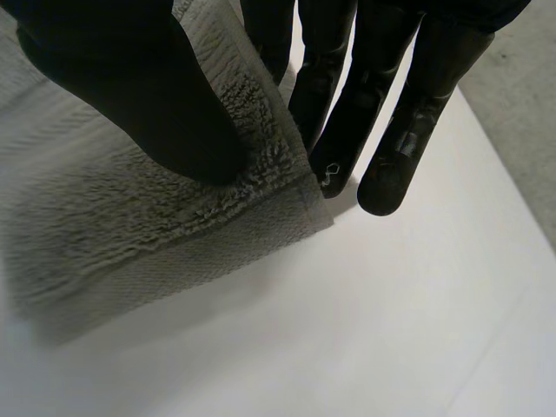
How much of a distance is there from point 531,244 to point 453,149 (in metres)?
0.197

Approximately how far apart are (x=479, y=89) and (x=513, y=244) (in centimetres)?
27.2

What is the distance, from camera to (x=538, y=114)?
536 mm

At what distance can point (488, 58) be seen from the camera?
564 mm

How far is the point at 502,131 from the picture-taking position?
577 millimetres

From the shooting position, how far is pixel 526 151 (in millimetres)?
560

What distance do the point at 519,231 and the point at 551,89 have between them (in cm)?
22.2

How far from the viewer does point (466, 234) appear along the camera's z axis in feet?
1.478

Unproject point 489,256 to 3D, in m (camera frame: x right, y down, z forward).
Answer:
(0.292, 0.070, 0.463)

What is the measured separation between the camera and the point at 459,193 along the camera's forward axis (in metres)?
0.475

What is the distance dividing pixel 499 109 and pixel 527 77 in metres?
0.058

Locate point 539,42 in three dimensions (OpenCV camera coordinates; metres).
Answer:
(0.399, -0.247, 0.513)

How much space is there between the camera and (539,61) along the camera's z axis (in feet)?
1.702

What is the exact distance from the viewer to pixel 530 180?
0.567m
